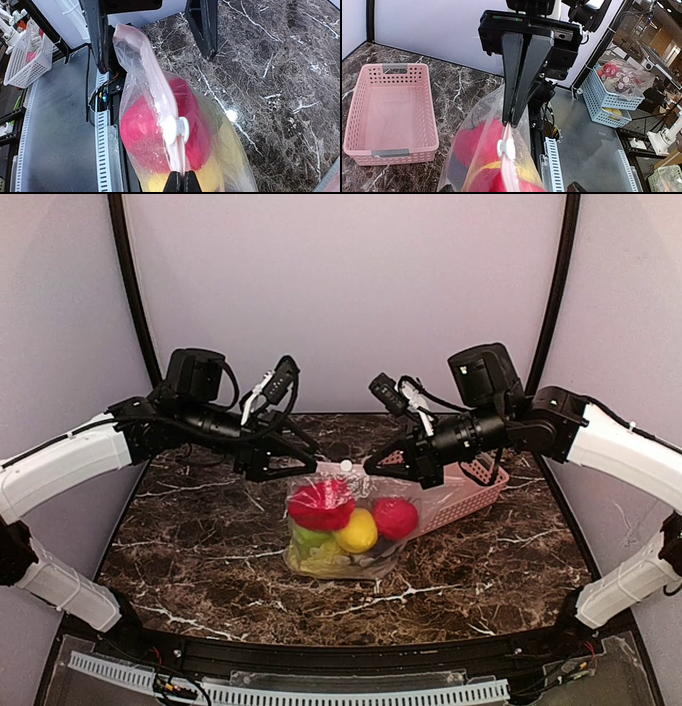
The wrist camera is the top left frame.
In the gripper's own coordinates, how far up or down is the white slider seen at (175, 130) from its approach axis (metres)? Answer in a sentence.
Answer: Looking through the wrist camera, the vertical separation between the gripper's forward line and the white slider seen at (175, 130) is 0.018 meters up.
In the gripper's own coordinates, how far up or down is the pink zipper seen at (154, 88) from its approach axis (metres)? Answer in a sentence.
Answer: Looking through the wrist camera, the vertical separation between the gripper's forward line and the pink zipper seen at (154, 88) is 0.028 meters up.
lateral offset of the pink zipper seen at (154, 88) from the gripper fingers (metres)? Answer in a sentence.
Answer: The off-center distance of the pink zipper seen at (154, 88) from the gripper centerline is 0.017 meters left.
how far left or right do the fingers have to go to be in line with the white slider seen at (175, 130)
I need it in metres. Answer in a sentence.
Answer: The arm's lateral step to align the jaws with the white slider seen at (175, 130) is 0.003 meters left.
